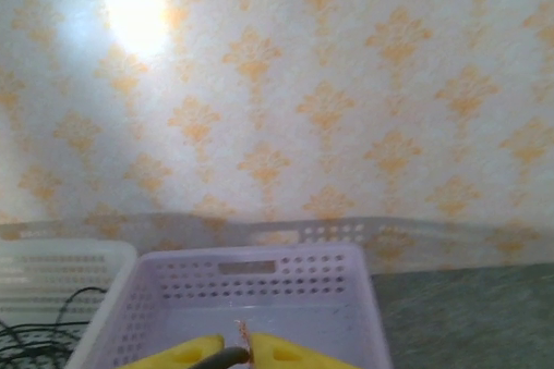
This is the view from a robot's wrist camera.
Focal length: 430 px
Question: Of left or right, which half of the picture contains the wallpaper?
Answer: left

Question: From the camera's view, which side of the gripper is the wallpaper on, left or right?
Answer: left

